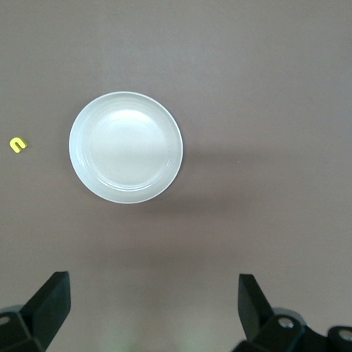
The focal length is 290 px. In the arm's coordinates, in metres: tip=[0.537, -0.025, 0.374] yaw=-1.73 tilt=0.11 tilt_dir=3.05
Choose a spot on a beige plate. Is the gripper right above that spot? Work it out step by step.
Beige plate: at (126, 146)
Where the gripper would land: (166, 163)
Offset right in the picture: about -0.072 m
Offset up in the picture: about 0.031 m
Picture right, in the arm's axes = (cos(yaw), sin(yaw)) = (cos(-1.73), sin(-1.73)) = (-0.159, -0.987)
Picture up, in the arm's axes = (-sin(yaw), cos(yaw)) = (0.987, -0.159)
Move = offset right * picture right + offset up * picture up = -0.072 * (-0.159, -0.987) + 0.031 * (0.987, -0.159) = (0.042, 0.066) m
New position = tip + move = (0.537, -0.025) + (0.042, 0.066) = (0.579, 0.041) m
Distance to move = sqrt(0.042^2 + 0.066^2) = 0.078 m
Lined up (within 0.02 m)? 0.078 >= 0.02, so no
